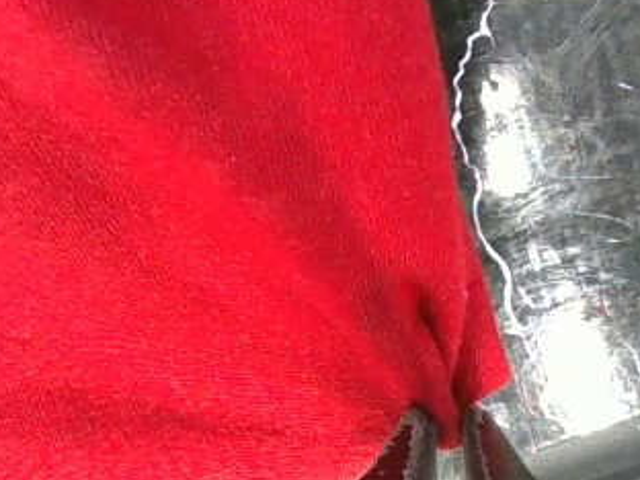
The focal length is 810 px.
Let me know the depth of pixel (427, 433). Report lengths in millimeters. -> 128 millimeters
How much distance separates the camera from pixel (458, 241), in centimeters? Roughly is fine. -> 12 centimeters
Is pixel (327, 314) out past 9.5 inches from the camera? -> No
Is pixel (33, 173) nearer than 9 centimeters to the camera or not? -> No
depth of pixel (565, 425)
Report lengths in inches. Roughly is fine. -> 6 inches
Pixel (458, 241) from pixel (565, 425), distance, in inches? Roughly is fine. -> 2 inches
